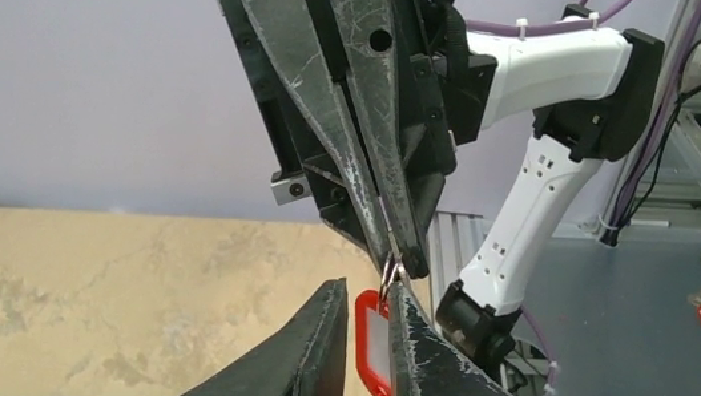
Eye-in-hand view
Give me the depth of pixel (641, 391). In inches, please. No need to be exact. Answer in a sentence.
Looking through the camera, pixel (641, 391) is about 27 inches away.
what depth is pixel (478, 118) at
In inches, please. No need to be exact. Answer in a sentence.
The depth at pixel (478, 118) is 14 inches.
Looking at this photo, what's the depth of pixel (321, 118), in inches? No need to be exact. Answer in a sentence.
Pixel (321, 118) appears at a camera distance of 7 inches.
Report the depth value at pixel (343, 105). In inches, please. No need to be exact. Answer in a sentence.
In camera coordinates, pixel (343, 105) has a depth of 7 inches.
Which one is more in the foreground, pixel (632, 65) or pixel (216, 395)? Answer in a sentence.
Comparing pixel (632, 65) and pixel (216, 395), the smaller distance from the camera belongs to pixel (216, 395).
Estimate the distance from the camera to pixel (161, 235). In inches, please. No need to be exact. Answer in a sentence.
Relative to the camera, pixel (161, 235) sits at a depth of 36 inches.
